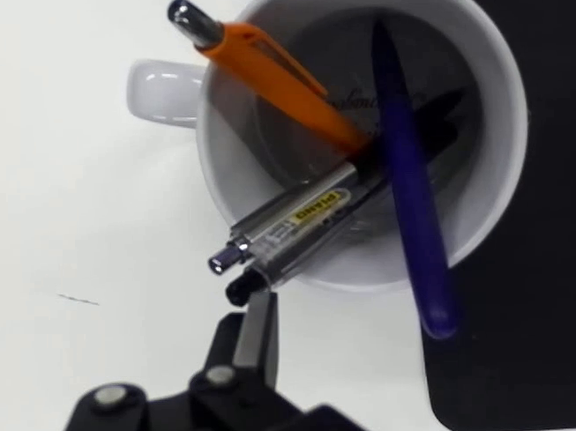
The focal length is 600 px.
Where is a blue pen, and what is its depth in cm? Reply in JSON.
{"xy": [419, 223], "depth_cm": 16.2}
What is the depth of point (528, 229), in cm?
25.9
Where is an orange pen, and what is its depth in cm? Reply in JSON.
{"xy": [238, 47], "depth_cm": 14.9}
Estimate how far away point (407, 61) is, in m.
0.24
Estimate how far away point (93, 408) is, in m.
0.11
